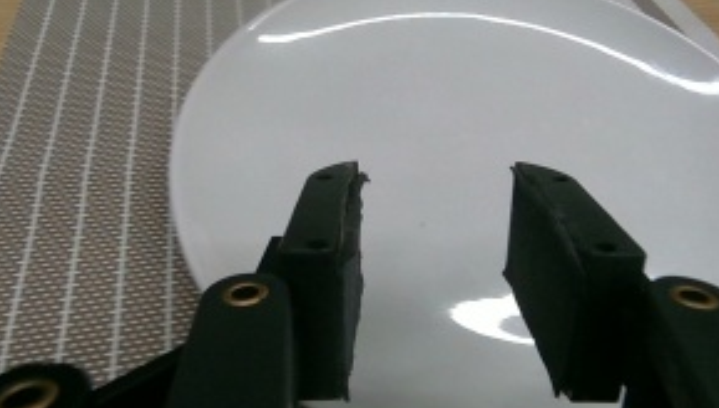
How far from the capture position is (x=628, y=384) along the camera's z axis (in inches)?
2.91

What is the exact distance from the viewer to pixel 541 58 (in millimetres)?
300

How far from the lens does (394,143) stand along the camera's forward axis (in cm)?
24.7

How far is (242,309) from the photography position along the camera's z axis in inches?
2.68

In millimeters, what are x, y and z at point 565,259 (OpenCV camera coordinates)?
(31, 8, 79)

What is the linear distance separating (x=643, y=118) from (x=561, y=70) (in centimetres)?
5.1

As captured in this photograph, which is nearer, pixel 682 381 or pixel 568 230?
pixel 682 381

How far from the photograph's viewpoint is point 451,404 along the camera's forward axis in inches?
6.41

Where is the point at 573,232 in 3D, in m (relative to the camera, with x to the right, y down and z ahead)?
(0.032, 0.004, 0.079)

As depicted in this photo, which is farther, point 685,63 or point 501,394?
point 685,63

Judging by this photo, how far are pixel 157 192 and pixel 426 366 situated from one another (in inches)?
4.87

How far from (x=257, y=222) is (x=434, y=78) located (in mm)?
137

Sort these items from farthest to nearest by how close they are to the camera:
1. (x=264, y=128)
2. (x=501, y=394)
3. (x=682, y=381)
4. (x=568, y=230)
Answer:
(x=264, y=128) → (x=501, y=394) → (x=568, y=230) → (x=682, y=381)

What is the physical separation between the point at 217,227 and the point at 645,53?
0.26 metres

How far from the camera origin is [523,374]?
0.18m

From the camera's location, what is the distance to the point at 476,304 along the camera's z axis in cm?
19.3

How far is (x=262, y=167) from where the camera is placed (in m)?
0.22

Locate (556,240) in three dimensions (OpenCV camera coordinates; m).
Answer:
(0.030, 0.006, 0.082)

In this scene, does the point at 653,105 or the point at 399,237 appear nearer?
the point at 399,237

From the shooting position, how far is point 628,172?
0.26 metres

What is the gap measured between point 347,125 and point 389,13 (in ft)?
0.30

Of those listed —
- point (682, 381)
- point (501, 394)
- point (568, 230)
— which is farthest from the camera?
point (501, 394)

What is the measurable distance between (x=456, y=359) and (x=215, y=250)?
3.37 inches
